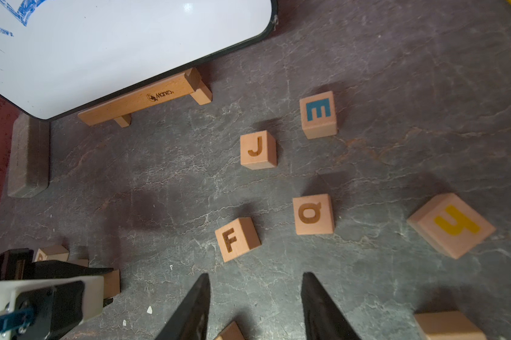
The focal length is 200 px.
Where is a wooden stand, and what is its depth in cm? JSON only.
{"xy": [185, 83], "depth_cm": 21.4}
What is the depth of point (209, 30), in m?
0.191
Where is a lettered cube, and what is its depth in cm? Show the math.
Location: (312, 208)
Edge pixels: (294, 217), (332, 213)
Size in pixels = sqrt((332 - 294)^2 + (217 - 213)^2) = 38 px
True size: about 3.0 cm
Distance = focal length * true size / size in pixels = 200 * 3.0 / 38 = 15.8 cm
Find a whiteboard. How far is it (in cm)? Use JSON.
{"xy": [58, 50], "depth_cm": 23.0}
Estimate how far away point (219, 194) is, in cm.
24.2
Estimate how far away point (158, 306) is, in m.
0.251
